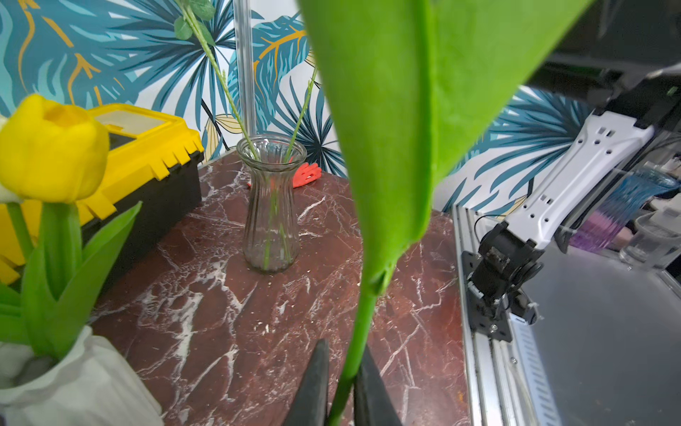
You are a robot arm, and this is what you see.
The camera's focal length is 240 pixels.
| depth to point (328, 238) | 548 millimetres |
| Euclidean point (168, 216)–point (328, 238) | 321 millimetres |
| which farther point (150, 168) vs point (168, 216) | point (168, 216) |
